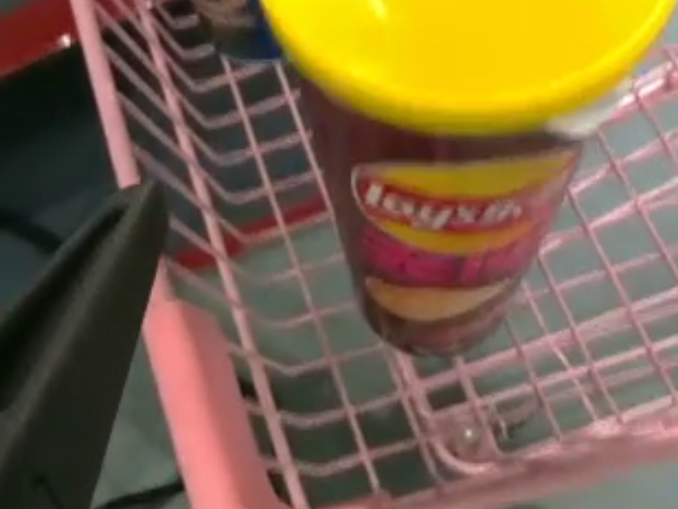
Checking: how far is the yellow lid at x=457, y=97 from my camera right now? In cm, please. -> ~10.0 cm
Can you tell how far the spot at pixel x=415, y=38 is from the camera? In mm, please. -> ~101 mm
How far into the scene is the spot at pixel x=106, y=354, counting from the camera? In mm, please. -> ~101 mm
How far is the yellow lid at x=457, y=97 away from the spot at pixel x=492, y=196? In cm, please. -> ~3.6 cm
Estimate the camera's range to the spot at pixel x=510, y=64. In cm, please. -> ~9.9 cm
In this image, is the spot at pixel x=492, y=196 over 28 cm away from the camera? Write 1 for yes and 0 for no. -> 0
